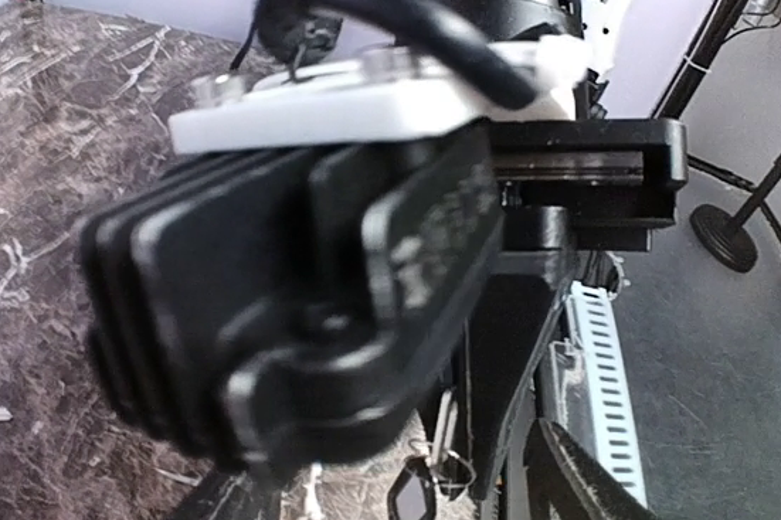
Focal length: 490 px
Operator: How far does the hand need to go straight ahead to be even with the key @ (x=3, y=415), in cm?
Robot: 6.3 cm
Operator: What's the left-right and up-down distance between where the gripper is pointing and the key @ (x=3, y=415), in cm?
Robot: left by 22.4 cm; down by 10.7 cm
